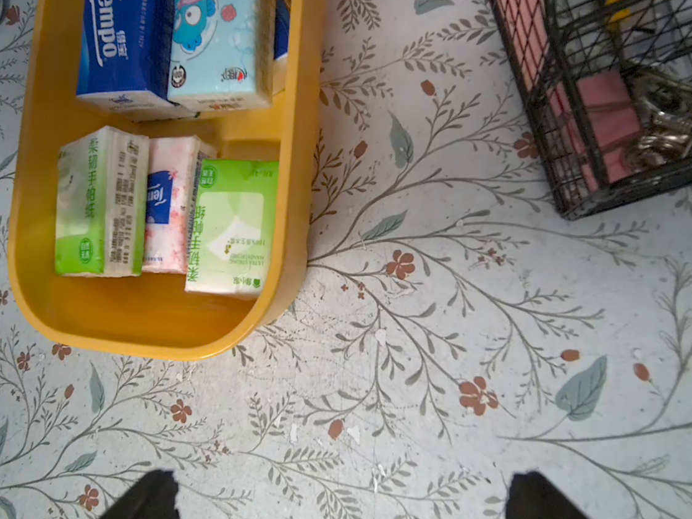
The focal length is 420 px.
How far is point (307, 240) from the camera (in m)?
0.24
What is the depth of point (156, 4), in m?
0.23
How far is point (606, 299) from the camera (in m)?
0.21
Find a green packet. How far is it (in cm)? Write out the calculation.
Location: (231, 241)
Edge pixels: (225, 294), (240, 161)
Span in pixels = √((240 − 225)² + (294 − 161)²) = 134 px
Actual span ≈ 6.9 cm
Depth = focal length × actual span ÷ span in pixels = 420 × 6.9 ÷ 134 = 21.6 cm
